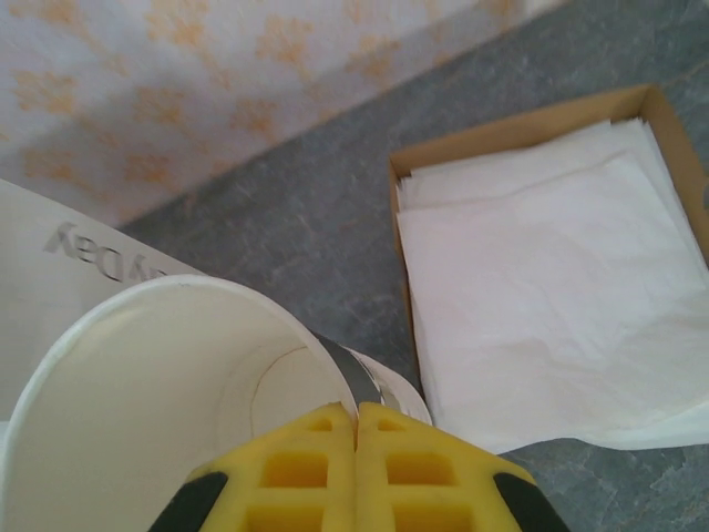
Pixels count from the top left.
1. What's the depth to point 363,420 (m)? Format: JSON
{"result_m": 0.081}
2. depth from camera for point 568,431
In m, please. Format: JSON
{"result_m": 0.236}
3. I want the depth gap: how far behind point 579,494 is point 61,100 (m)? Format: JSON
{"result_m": 0.103}
